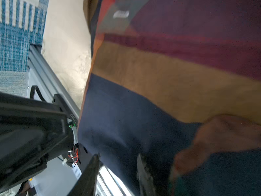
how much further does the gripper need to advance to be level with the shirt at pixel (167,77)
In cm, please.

1.2 centimetres

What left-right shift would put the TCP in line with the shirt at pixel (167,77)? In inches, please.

right 1.4 inches

